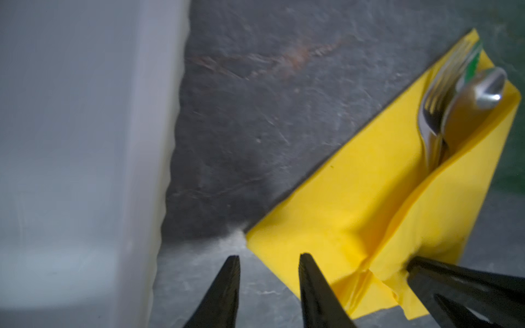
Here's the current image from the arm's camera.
Pick the one farther from the gripper's fingertips: the spoon near x=478, y=97 or the yellow napkin near x=369, y=214?

spoon

Assuming the camera doesn't move, which way should the fork near x=438, y=96 be pushed sideways so it sits in the horizontal centre of the image?

left

which way does the fork near x=438, y=96 move in the image to get to the yellow napkin near x=369, y=214, up or down?

down

Moving 0.1 m along the pointing direction, do the gripper's fingertips overshoot the fork near x=438, y=96? Answer yes or no.

Yes

